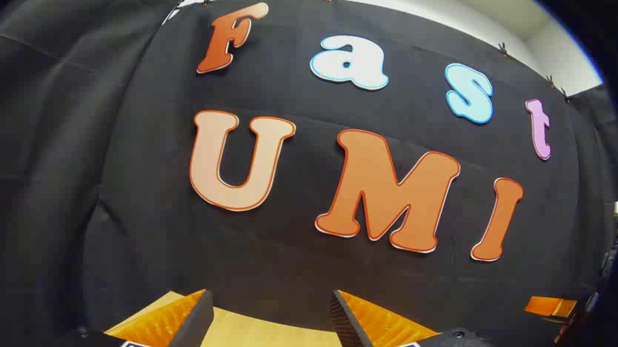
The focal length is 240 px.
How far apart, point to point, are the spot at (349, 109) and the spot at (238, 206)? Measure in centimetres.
46.1 cm.

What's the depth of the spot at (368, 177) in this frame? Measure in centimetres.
64.6 cm.

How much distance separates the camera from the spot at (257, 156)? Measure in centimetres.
67.7 cm.

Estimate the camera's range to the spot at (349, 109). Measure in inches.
26.4 in.

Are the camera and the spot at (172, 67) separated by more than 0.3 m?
Yes.

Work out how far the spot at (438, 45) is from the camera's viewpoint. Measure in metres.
0.665 m.

